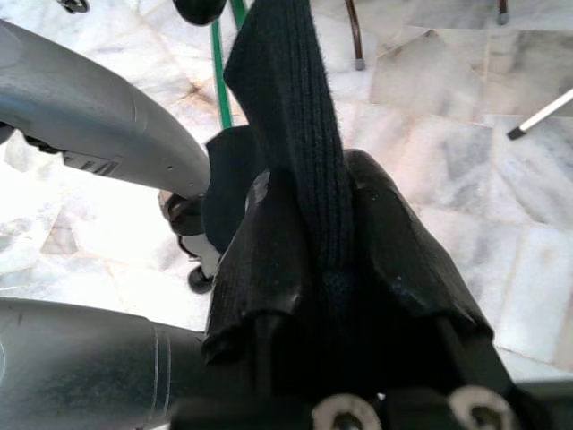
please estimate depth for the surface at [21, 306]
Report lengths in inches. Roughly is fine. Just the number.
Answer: 9
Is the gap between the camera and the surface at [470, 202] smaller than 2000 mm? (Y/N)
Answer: Y.
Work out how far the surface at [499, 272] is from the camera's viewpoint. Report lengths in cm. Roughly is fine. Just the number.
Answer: 81
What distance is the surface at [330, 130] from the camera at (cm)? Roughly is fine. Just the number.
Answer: 6
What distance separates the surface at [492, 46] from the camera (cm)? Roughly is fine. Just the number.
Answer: 104
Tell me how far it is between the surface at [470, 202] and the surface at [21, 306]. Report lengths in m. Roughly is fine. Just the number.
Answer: 0.90
